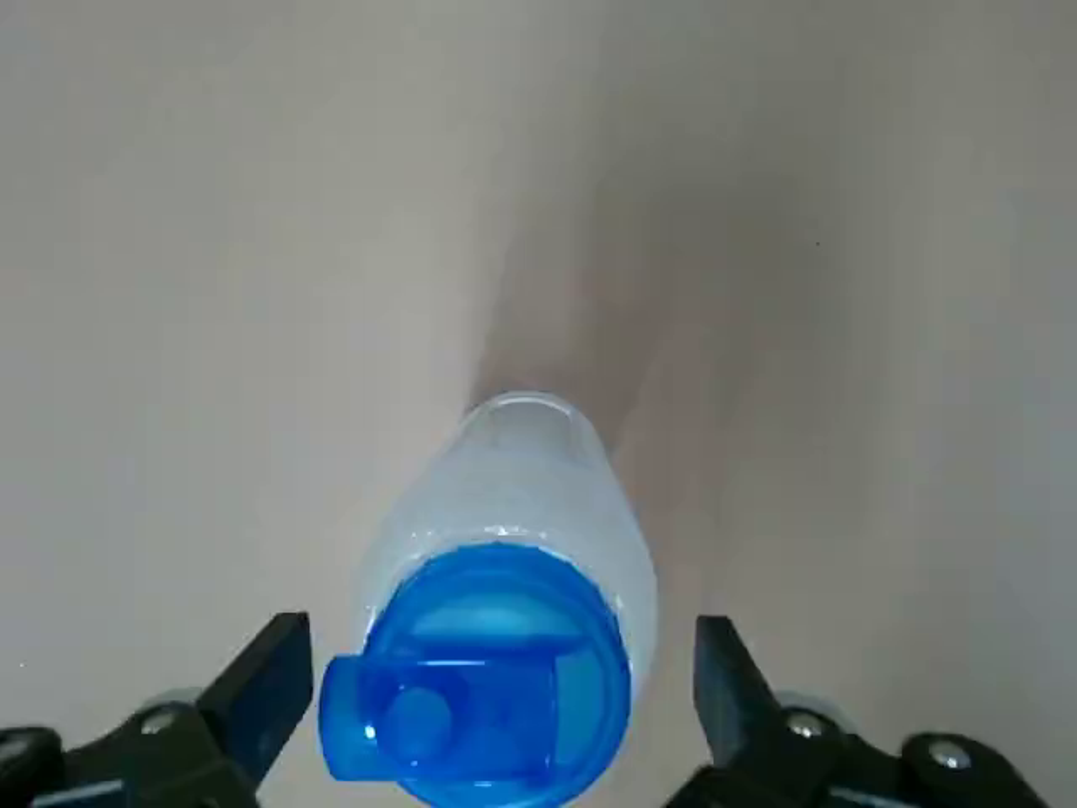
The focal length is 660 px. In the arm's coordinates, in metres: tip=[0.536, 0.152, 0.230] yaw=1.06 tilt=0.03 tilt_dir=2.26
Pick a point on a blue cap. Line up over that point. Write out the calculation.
Blue cap: pixel (480, 697)
Going straight down, the gripper lands at: (506, 625)
Offset right in the image: about -0.005 m
Offset up in the image: about -0.010 m
Image right, in the arm's axes = (cos(yaw), sin(yaw)) = (cos(1.06), sin(1.06)) = (0.489, 0.872)
Image up, in the arm's axes = (-sin(yaw), cos(yaw)) = (-0.872, 0.489)
Move = offset right * image right + offset up * image up = -0.005 * (0.489, 0.872) + (-0.010) * (-0.872, 0.489) = (0.006, -0.009) m
Target = tip + move = (0.536, 0.152) + (0.006, -0.009) = (0.542, 0.143) m
Length of the move = sqrt(0.006^2 + (-0.009)^2) = 0.011 m
Lined up to begin with (within 0.02 m)? 0.011 < 0.02, so yes
